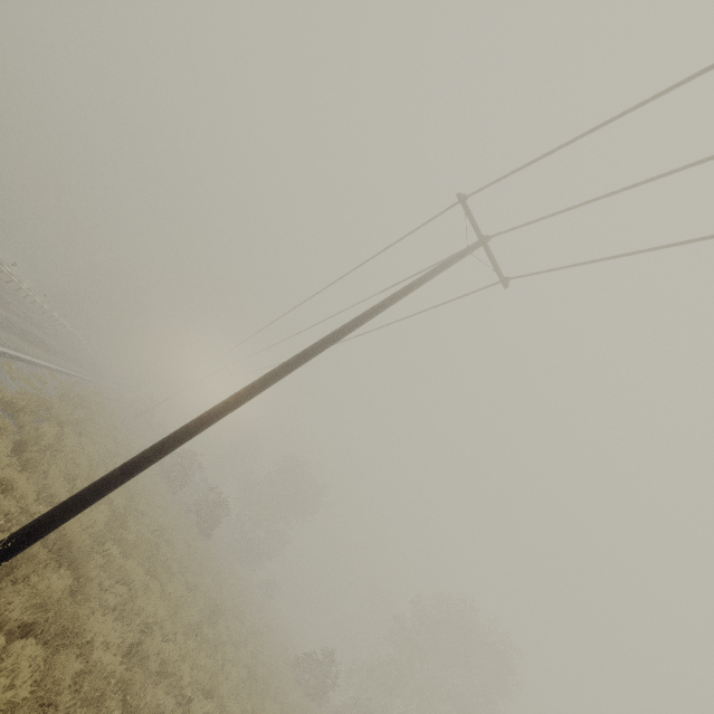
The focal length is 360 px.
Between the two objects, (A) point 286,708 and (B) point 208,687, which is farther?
(A) point 286,708

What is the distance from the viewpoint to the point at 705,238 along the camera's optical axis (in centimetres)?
638

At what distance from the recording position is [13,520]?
6.27m

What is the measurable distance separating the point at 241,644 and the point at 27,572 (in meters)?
12.7

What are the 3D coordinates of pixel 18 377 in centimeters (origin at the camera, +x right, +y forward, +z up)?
(-1202, 1267, -72)

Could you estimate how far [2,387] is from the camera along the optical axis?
10258 mm

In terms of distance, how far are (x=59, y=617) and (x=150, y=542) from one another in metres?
6.66

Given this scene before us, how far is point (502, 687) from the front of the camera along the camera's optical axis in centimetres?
3132

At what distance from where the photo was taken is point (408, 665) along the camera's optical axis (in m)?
29.5

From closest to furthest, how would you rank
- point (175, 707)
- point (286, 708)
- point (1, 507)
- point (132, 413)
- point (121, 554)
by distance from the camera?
1. point (1, 507)
2. point (175, 707)
3. point (121, 554)
4. point (286, 708)
5. point (132, 413)

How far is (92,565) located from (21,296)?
95.0 ft

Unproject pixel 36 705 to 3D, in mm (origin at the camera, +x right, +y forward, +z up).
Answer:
(-3768, 4186, -4094)

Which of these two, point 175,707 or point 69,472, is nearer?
point 175,707

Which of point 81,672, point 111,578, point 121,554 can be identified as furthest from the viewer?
point 121,554

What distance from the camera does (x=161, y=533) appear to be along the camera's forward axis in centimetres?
1565

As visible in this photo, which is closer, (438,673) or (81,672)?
(81,672)
